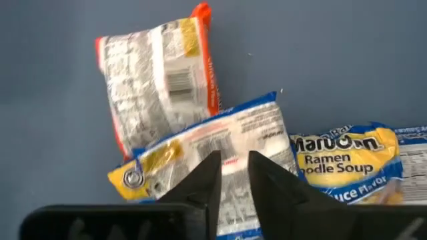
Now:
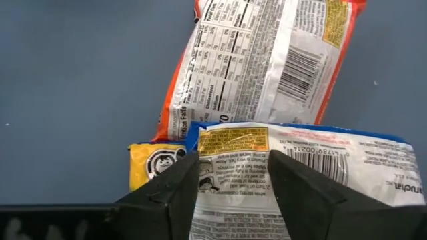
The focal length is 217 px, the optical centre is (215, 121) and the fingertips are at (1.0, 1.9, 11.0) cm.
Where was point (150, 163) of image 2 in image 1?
[124, 181]
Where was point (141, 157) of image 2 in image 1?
[117, 180]
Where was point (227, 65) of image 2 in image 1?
[135, 102]
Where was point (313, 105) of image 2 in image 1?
[201, 98]
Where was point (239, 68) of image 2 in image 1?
[142, 101]
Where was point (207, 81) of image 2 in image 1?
[130, 116]
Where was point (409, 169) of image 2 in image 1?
[271, 121]
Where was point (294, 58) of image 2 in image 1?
[172, 78]
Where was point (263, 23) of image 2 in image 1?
[143, 64]
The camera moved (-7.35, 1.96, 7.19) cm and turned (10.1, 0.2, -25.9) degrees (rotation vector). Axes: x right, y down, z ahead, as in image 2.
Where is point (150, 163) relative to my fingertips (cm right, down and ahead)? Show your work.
Same point in image 1: (124, 181)
Lens distortion: small
Corrected for the turn = (124, 181) rotated by (-10.1, -0.2, 25.9) degrees = (92, 174)
Shift in x = 92 - 150 = -58 px
Pixels from centre = 92 - 215 = -123 px
Depth = (focal length * move right - pixels from centre * move ahead) / shift = (217 * (-7.35) - (-123) * 7.19) / (-58) = (-1594.95 - (-884.37)) / (-58) = -710.58 / (-58) = 12.3 cm
Right of the camera = (x - centre x) * depth / focal length = (150 - 215) * 12.3 / 217 = -3.7 cm
Down from the camera = (y - centre y) * depth / focal length = (163 - 121) * 12.3 / 217 = 2.4 cm
From the fingertips = (right, down, depth) - fingertips = (-3.7, 2.4, 12.3) - (1.0, 1.9, 11.0) = (-4.7, 0.5, 1.3) cm
Is that point where the fingertips would close? maybe
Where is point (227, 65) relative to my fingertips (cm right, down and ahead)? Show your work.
Same point in image 1: (135, 102)
Lens distortion: small
Corrected for the turn = (135, 102) rotated by (-10.1, -0.2, 25.9) degrees = (143, 106)
Shift in x = 143 - 227 = -84 px
Pixels from centre = 143 - 215 = -72 px
Depth = (focal length * move right - pixels from centre * move ahead) / shift = (217 * (-7.35) - (-72) * 7.19) / (-84) = (-1594.95 - (-517.68)) / (-84) = -1077.27 / (-84) = 12.8 cm
Right of the camera = (x - centre x) * depth / focal length = (227 - 215) * 12.8 / 217 = 0.7 cm
Down from the camera = (y - centre y) * depth / focal length = (65 - 121) * 12.8 / 217 = -3.3 cm
From the fingertips = (right, down, depth) - fingertips = (0.7, -3.3, 12.8) - (1.0, 1.9, 11.0) = (-0.3, -5.2, 1.8) cm
Is that point where the fingertips would close? no
